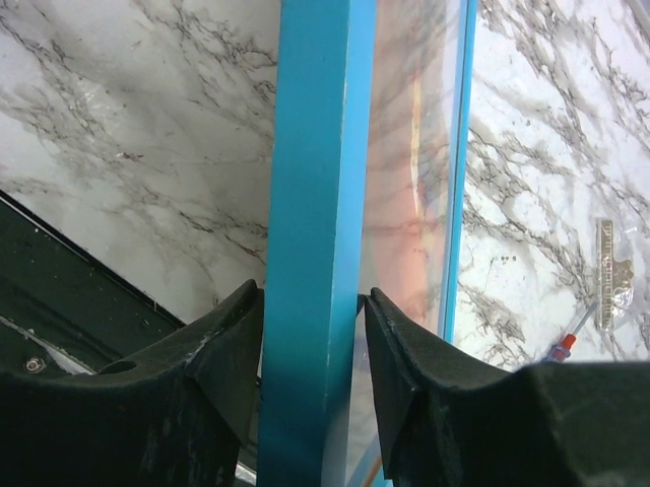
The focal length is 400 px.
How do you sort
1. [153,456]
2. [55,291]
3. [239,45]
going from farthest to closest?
1. [239,45]
2. [55,291]
3. [153,456]

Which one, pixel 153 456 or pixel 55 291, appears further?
pixel 55 291

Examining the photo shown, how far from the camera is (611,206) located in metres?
0.546

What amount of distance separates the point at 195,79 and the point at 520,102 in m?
0.375

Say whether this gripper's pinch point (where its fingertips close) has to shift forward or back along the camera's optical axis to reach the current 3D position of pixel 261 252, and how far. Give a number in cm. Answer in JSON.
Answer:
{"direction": "forward", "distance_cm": 19.8}

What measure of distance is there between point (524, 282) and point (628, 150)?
0.915ft

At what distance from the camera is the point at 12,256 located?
0.907 feet

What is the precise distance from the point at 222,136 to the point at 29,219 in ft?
0.507

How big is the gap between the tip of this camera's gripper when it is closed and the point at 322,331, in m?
0.038

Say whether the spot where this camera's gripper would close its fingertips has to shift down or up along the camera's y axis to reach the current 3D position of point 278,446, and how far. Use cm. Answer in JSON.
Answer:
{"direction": "down", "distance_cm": 4.0}

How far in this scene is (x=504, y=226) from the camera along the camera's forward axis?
1.517 feet

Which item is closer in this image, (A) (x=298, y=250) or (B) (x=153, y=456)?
(B) (x=153, y=456)

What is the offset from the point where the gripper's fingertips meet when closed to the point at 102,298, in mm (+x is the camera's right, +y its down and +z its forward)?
(-165, 20, 149)

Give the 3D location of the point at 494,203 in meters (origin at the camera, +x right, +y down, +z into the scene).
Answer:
(0.191, -0.050, 0.457)

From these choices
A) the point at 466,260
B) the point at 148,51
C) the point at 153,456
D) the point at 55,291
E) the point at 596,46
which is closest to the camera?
the point at 153,456

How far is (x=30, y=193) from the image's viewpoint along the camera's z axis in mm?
281

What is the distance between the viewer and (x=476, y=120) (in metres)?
0.448

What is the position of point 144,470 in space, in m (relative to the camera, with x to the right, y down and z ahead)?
(-0.028, 0.035, 0.061)

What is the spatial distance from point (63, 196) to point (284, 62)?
0.253 metres

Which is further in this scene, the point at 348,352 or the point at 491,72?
the point at 491,72

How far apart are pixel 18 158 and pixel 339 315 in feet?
0.944

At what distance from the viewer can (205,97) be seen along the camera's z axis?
1.082ft

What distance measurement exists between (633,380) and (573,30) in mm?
642

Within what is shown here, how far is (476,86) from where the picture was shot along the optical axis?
44.9 cm

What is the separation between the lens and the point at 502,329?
1.509 ft

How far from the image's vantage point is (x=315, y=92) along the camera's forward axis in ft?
0.364

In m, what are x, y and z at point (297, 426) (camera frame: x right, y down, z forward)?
(-0.009, 0.052, 0.114)
